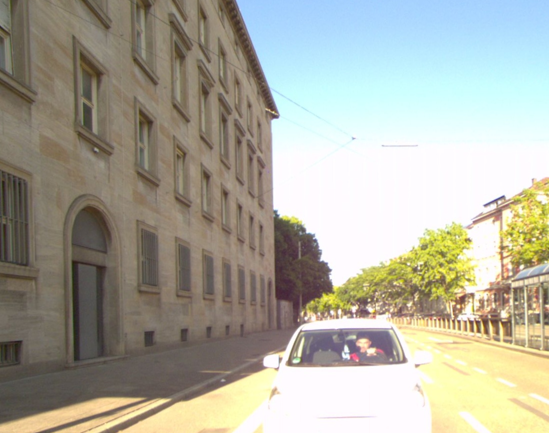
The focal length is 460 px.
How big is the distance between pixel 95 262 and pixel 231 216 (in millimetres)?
14362

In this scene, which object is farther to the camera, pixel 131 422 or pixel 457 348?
pixel 457 348

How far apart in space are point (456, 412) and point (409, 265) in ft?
242

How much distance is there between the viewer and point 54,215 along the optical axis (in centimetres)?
1273

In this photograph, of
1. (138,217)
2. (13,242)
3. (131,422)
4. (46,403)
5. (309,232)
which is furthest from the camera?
(309,232)

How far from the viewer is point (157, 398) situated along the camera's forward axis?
894 centimetres

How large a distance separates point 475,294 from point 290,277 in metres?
32.3

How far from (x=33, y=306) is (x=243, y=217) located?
68.1 feet

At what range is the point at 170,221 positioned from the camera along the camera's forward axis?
64.5 ft

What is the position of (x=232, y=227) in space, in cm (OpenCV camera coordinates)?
(-229, 87, 2873)

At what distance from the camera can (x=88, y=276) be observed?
14.1 metres

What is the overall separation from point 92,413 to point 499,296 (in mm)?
61106

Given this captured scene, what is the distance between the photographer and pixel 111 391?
9.72 m

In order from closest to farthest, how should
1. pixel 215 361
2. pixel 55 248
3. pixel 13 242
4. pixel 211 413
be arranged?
pixel 211 413 < pixel 13 242 < pixel 55 248 < pixel 215 361

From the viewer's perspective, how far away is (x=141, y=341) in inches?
635

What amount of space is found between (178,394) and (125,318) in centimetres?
652

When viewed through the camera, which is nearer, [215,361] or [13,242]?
[13,242]

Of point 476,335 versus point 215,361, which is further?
point 476,335

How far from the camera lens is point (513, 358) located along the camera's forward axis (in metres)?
13.2

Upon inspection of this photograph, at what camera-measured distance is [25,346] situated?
35.9 feet

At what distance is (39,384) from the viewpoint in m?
10.6

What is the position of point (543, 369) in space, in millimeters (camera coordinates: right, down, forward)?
(7086, 3905, 10501)

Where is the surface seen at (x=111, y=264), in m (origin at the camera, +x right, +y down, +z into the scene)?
(-4.86, 1.61, 15.15)
